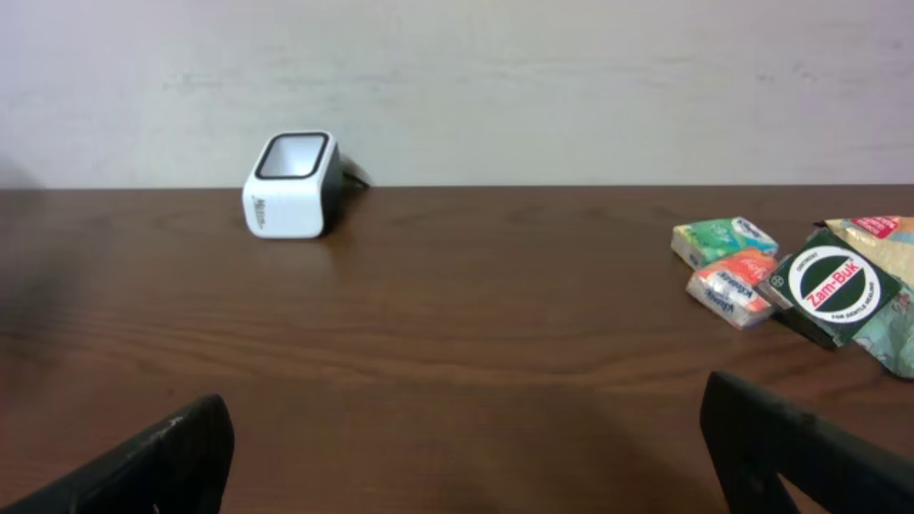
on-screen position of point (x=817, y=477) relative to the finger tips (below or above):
Below.
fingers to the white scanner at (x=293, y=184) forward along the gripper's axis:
39.3 centimetres.
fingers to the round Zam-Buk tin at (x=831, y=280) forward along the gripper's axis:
22.1 centimetres.
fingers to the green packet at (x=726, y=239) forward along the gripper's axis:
31.6 centimetres.
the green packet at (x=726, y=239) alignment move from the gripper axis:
24.5 centimetres right, then 8.9 centimetres down.
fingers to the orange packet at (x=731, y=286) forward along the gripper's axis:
24.9 centimetres.
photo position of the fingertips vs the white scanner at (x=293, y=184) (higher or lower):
Lower.
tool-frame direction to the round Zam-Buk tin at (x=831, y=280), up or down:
Down.
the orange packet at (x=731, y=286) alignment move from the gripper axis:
21.8 centimetres right, then 10.1 centimetres down.
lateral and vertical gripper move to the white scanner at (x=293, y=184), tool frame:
16.7 centimetres left, then 6.1 centimetres down.
